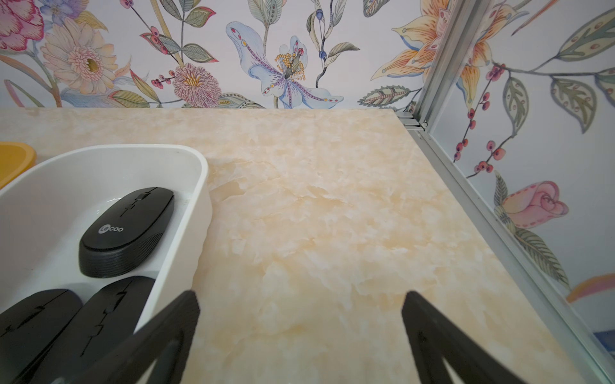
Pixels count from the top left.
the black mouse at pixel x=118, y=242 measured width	6.0 centimeters
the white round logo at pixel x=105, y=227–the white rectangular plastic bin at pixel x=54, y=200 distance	7.5 centimeters
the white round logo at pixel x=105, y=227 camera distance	19.4 centimeters
